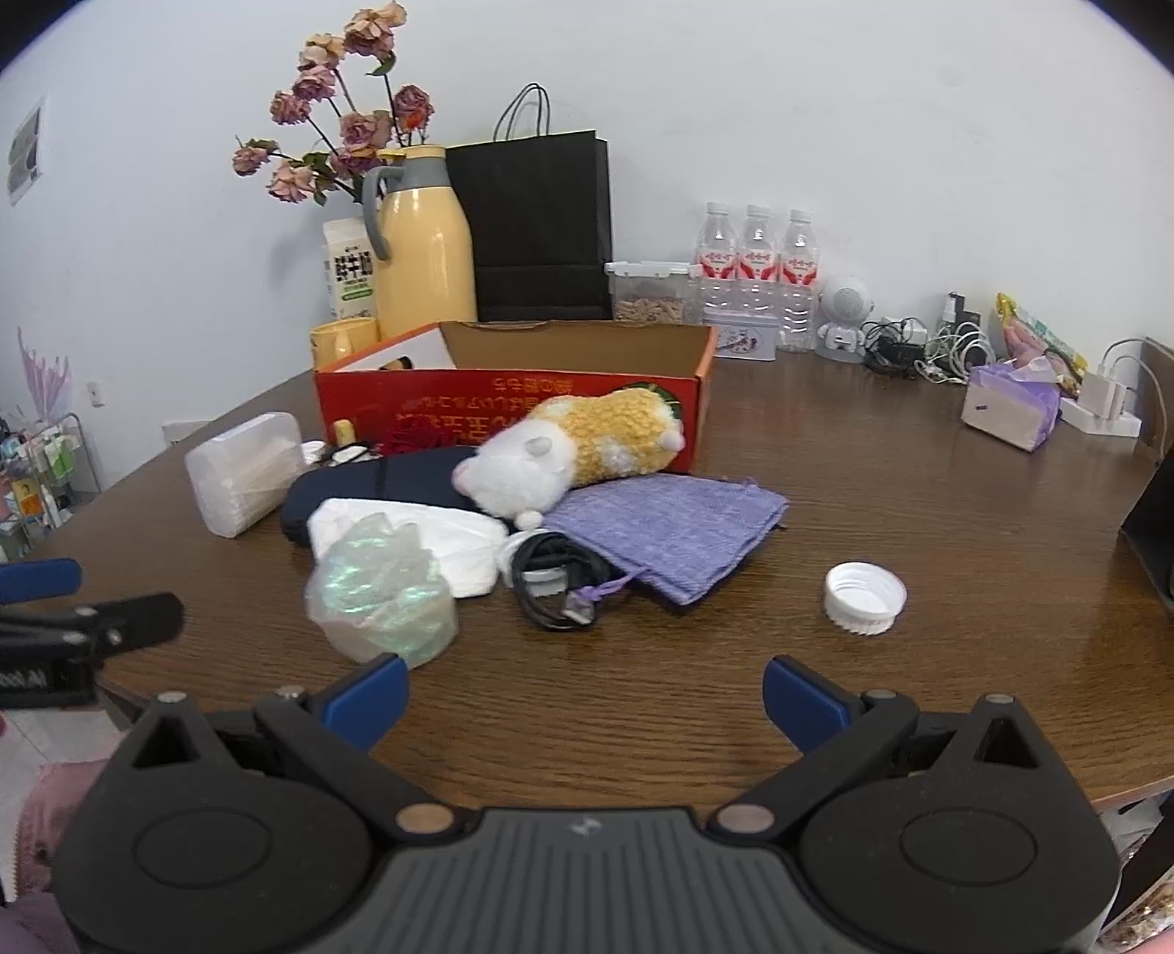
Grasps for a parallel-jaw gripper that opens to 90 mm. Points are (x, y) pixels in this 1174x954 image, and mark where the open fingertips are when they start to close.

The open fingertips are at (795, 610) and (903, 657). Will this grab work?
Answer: No

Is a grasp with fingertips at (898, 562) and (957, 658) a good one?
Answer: No

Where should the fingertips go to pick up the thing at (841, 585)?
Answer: [[803, 589], [916, 626]]

